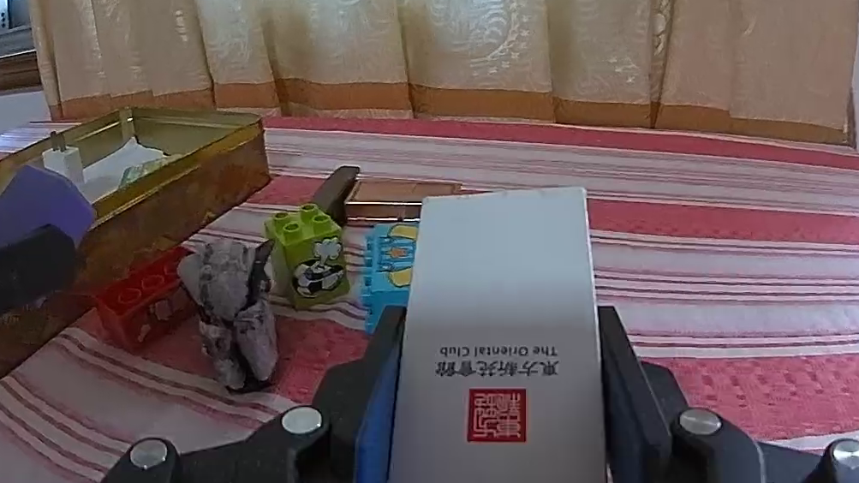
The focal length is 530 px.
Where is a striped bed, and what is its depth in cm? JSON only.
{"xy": [790, 307], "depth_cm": 25.2}
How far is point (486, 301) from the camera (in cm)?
10.8
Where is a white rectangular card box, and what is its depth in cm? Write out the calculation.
Pixel: (504, 349)
Endpoints: (400, 357), (599, 357)
Size in pixels = 599 - 400 = 199 px
Real size ~ 3.9 cm
Distance from the camera = focal length * real size / size in pixels = 530 * 3.9 / 199 = 10.4 cm
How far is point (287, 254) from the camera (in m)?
0.232
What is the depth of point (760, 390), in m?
0.196
